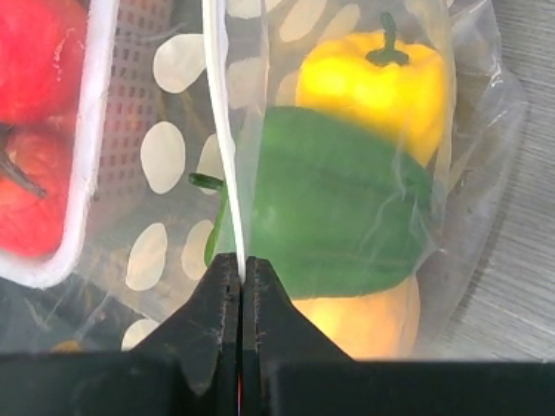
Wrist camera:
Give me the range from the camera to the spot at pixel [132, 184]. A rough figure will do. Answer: 0.32 meters
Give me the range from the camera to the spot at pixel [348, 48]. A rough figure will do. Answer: 0.27 meters
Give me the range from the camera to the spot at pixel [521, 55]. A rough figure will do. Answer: 0.30 meters
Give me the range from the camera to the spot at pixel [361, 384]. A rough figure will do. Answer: 0.03 meters
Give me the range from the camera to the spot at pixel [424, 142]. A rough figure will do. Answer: 0.26 meters
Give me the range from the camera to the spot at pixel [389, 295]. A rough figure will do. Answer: 0.27 meters
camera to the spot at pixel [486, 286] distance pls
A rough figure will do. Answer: 0.31 meters
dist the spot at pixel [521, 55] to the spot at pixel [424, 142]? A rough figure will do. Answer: 0.09 meters
